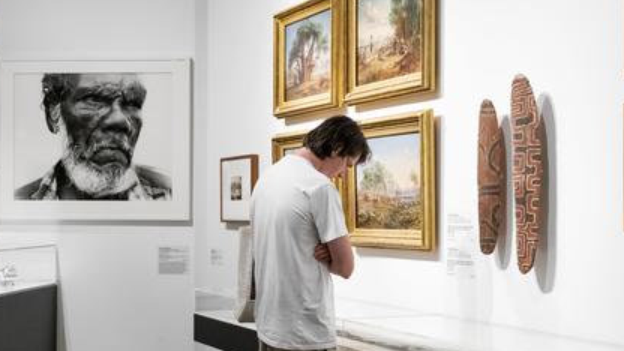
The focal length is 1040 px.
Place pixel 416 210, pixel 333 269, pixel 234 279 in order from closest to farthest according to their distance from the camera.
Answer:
pixel 333 269
pixel 416 210
pixel 234 279

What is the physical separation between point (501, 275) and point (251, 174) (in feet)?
9.16

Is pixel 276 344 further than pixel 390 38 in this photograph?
No

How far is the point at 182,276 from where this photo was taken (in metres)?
8.12

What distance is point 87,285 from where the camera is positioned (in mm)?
8190

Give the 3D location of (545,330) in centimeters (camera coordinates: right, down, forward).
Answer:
(88, 59, 394)

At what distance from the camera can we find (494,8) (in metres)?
4.29

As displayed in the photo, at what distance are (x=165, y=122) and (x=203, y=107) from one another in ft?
1.04

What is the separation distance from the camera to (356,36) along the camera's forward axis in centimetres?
538

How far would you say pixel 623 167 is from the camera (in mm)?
3554

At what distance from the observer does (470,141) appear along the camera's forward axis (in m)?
4.49

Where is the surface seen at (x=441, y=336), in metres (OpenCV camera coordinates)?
(0.55, 0.68, 4.41)

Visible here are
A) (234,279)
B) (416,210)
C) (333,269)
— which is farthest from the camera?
(234,279)

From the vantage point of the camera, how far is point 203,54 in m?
8.13

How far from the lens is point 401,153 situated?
498cm

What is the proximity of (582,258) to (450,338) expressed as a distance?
850 millimetres

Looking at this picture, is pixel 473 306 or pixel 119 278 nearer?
pixel 473 306

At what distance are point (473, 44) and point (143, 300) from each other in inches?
177

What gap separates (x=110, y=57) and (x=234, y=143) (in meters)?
1.68

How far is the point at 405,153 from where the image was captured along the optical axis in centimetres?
494

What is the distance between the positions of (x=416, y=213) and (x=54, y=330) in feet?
14.0

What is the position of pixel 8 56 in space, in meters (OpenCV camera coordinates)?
(-2.44, -0.96, 8.38)

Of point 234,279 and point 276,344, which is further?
point 234,279
